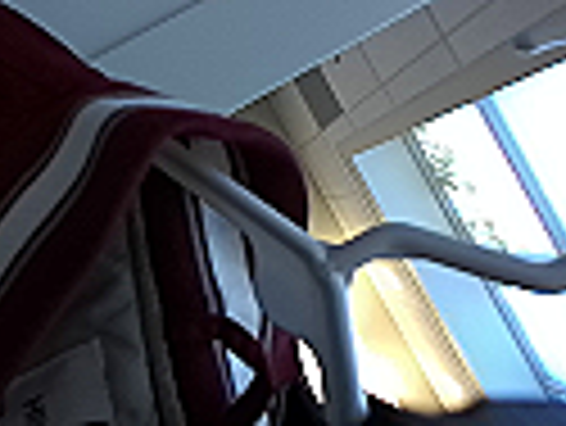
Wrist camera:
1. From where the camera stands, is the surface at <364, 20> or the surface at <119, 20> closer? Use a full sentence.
Of the surface at <364, 20> and the surface at <119, 20>, the one in front from the camera's view is the surface at <119, 20>.
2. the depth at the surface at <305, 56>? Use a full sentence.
The surface at <305, 56> has a depth from the camera of 35.6 centimeters.
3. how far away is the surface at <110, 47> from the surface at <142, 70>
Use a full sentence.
The distance of the surface at <142, 70> from the surface at <110, 47> is about 3.1 centimeters.
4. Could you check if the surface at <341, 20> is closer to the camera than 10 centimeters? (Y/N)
N
